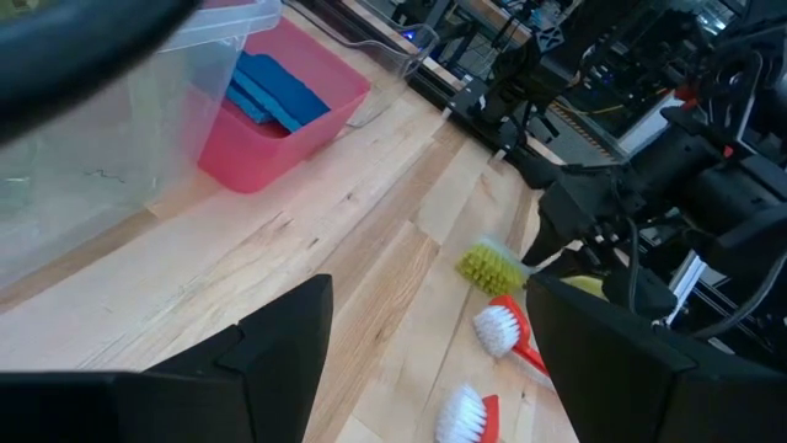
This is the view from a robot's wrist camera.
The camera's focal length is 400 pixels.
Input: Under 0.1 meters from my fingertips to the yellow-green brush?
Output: no
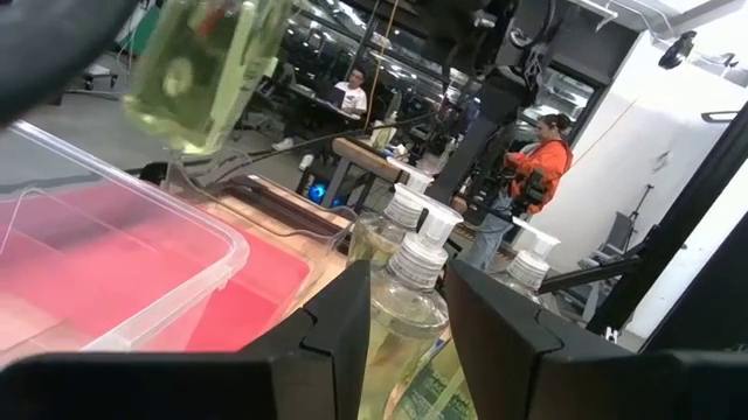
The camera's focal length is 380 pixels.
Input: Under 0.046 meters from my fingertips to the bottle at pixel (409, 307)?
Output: no
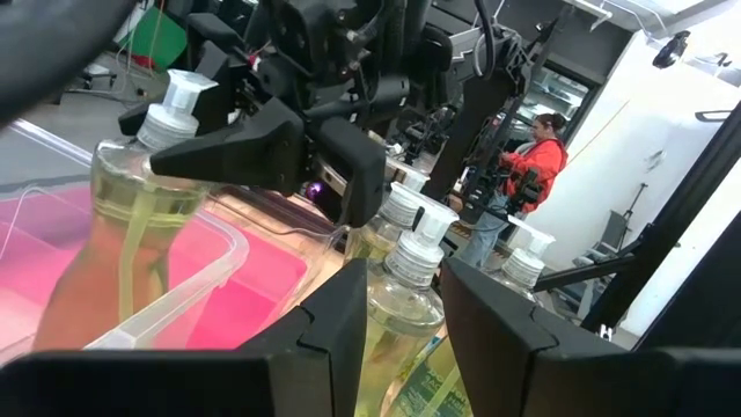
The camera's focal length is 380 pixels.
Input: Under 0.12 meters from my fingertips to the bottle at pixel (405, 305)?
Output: yes
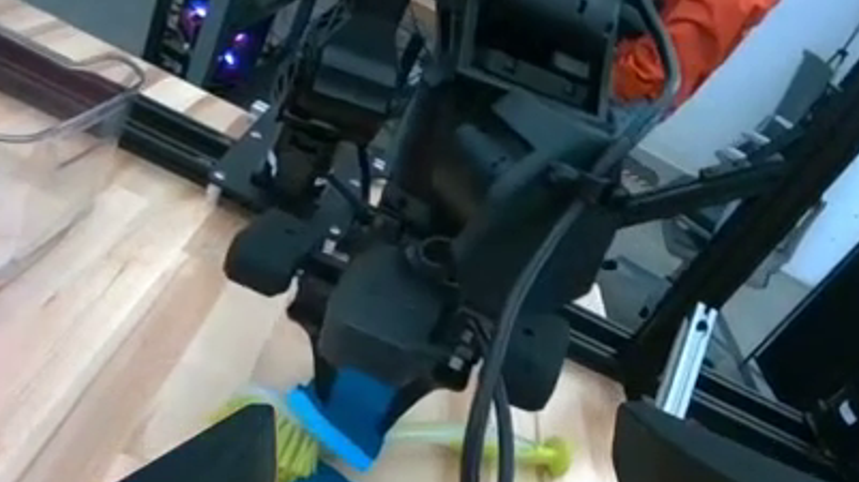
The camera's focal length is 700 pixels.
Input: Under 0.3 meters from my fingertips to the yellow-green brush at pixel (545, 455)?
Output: no
